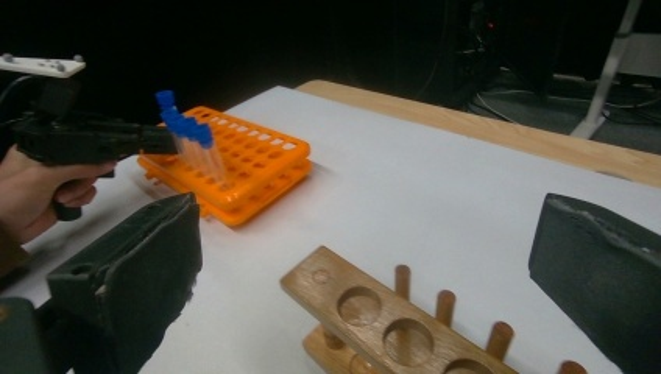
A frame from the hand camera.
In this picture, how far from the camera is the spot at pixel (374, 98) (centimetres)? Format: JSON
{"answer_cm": 61}
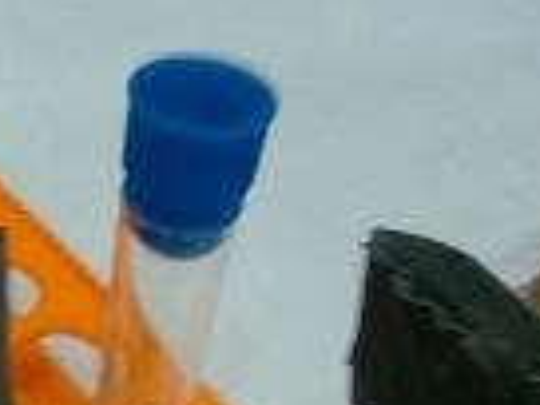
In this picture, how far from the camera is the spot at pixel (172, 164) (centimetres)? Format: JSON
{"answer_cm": 9}
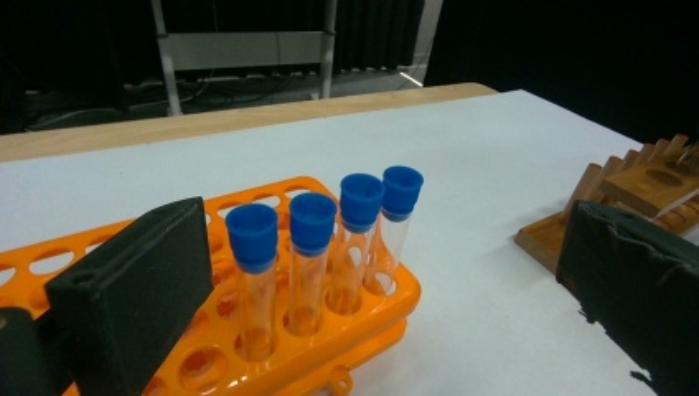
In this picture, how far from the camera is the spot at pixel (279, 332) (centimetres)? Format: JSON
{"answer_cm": 16}
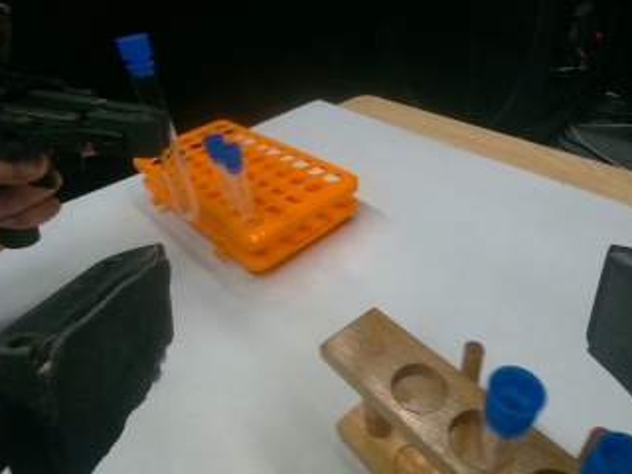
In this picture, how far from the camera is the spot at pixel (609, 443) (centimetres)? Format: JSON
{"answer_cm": 11}
